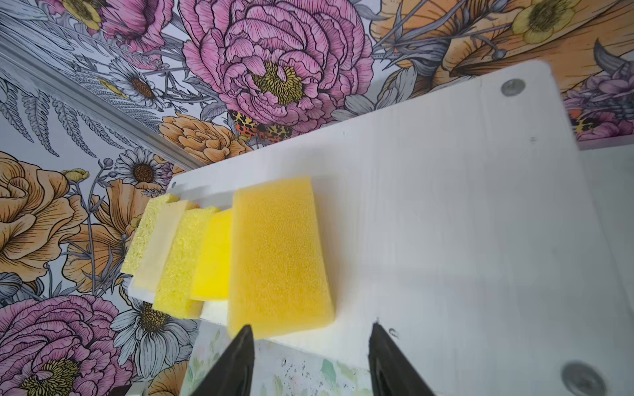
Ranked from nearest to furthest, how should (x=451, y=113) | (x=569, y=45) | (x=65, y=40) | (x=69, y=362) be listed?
(x=451, y=113), (x=569, y=45), (x=65, y=40), (x=69, y=362)

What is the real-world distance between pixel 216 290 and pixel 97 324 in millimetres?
621

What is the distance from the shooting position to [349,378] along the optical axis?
45.6 cm

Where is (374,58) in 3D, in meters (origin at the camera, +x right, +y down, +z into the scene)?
(0.101, -0.221, 0.347)

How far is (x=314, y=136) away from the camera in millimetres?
243

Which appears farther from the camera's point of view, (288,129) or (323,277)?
(288,129)

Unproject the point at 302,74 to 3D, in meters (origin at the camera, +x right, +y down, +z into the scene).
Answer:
(-0.015, -0.228, 0.398)

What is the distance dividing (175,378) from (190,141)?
71.5cm

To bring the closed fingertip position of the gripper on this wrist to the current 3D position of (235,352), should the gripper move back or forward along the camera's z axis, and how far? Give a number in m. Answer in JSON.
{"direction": "back", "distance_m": 0.021}

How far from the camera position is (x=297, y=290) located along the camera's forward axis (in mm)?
154

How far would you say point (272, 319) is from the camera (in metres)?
0.148

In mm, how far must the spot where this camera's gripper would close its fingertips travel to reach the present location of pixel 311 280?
62

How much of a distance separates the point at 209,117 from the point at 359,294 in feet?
1.866

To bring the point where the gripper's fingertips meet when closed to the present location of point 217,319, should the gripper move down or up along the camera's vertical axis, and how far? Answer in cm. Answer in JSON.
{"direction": "down", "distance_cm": 5.3}

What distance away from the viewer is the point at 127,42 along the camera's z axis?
1.345 ft

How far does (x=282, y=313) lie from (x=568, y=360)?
0.144 meters

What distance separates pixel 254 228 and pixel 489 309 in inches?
6.15

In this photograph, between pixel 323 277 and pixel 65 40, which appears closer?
pixel 323 277

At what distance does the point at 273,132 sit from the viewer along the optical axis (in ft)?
1.851

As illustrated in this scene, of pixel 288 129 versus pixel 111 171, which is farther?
pixel 111 171

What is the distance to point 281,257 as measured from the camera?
0.164m

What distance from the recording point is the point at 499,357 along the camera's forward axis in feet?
0.363

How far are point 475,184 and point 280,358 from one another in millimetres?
569

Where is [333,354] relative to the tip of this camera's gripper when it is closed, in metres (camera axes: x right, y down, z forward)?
(0.017, 0.043, 0.059)

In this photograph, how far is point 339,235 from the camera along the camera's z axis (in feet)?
0.601

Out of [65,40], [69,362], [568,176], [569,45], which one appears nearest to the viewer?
[568,176]

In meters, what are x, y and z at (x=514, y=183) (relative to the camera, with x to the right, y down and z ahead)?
(0.123, -0.015, 0.133)
